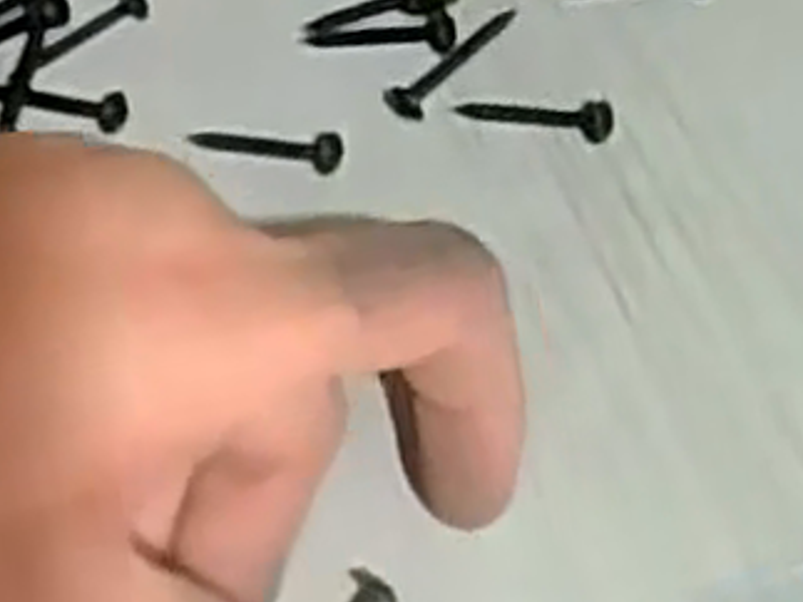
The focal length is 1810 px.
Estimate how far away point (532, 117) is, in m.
0.34
